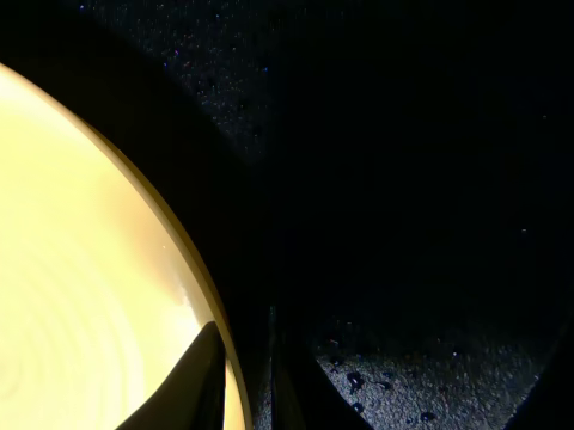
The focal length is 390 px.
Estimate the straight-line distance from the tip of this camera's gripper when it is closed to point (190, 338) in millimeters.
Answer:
16

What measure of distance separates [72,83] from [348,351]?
0.320ft

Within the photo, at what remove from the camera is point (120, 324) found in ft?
0.345

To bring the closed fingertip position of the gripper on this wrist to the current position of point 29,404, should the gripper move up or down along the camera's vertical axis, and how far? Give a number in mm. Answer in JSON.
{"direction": "down", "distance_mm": 29}

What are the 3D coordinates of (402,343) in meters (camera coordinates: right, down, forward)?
(0.027, 0.031, 0.096)

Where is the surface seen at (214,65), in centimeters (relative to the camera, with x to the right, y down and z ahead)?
(-1.7, -3.4, 8.6)

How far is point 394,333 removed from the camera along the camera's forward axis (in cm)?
9.5

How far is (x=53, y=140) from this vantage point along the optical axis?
0.095 metres

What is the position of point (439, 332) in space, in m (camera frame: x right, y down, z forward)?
(0.035, 0.027, 0.094)

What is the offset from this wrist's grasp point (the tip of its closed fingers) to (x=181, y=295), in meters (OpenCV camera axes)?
(-0.017, -0.013, 0.004)

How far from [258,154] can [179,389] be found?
0.052m

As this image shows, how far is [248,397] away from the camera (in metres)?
0.068

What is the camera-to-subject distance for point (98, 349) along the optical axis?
10.9cm

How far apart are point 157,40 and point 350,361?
90mm

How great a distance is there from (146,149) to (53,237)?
39 mm

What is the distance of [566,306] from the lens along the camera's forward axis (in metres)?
0.089

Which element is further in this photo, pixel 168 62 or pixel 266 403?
pixel 168 62

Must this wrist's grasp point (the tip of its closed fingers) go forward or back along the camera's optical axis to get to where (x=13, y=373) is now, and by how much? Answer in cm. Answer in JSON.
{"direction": "forward", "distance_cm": 2.4}

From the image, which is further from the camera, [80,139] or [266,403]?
[80,139]

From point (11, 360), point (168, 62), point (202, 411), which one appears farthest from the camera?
point (11, 360)

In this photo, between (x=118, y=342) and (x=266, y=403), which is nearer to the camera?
(x=266, y=403)

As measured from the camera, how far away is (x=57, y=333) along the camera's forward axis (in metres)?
0.111

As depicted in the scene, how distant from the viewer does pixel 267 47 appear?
3.30 inches

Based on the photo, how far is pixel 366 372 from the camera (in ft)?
0.324

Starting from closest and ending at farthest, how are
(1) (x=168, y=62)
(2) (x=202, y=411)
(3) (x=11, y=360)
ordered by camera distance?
(2) (x=202, y=411) → (1) (x=168, y=62) → (3) (x=11, y=360)

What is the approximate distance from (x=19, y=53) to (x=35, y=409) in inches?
4.38
